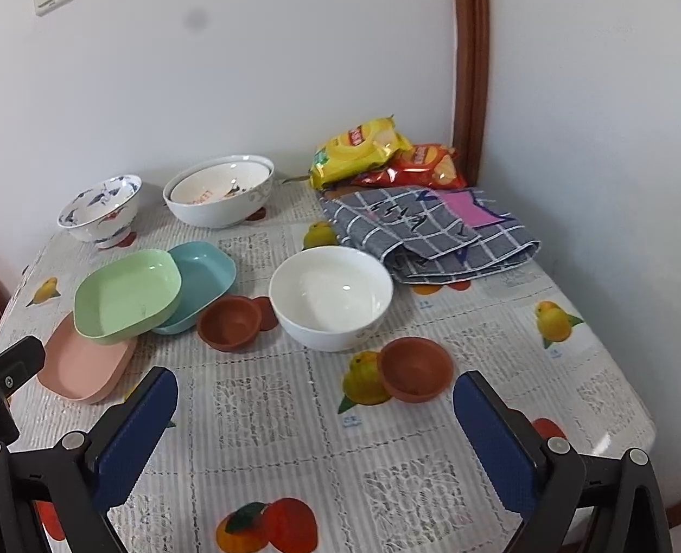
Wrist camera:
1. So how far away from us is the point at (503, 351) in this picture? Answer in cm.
Approximately 33.2 centimeters
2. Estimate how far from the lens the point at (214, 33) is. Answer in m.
Approximately 0.451 meters
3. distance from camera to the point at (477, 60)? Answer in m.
Approximately 0.554 meters
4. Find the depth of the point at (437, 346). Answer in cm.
Approximately 31.1 centimeters
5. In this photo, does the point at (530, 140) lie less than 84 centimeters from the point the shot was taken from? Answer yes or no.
Yes
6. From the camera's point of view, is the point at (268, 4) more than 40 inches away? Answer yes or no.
No
